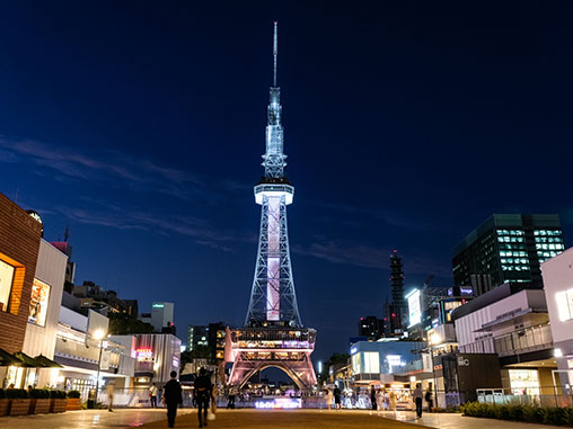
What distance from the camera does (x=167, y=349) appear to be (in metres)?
77.1

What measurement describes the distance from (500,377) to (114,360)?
44.9 meters

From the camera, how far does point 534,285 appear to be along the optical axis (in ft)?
168

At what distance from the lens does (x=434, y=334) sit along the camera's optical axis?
79.3 meters

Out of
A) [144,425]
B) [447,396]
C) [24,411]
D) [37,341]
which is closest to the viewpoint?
[144,425]

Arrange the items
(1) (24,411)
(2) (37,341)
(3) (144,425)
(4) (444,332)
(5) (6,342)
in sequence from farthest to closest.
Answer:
(4) (444,332), (2) (37,341), (5) (6,342), (1) (24,411), (3) (144,425)

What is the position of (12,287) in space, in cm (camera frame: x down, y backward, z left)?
(451, -3042, 1682)

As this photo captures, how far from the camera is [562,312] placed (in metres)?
35.1

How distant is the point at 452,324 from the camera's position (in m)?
74.2

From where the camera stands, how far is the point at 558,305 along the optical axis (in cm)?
3532

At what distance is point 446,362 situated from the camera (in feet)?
141

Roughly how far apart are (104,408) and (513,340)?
34.8 m

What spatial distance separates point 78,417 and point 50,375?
16.4 m

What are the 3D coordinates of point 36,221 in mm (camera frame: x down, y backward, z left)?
(445, -32627, 16447)

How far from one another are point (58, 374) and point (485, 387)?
3695 cm

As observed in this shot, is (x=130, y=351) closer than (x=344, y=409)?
No

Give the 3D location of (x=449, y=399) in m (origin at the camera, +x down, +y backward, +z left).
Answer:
(14.44, -39.44, -12.71)

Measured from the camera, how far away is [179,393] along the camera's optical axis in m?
17.2

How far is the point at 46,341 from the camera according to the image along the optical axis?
35.1 m

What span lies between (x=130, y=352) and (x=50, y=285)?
39250mm

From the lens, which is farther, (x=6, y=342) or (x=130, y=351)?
(x=130, y=351)

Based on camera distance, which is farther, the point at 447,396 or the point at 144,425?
the point at 447,396

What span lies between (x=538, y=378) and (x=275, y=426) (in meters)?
37.7
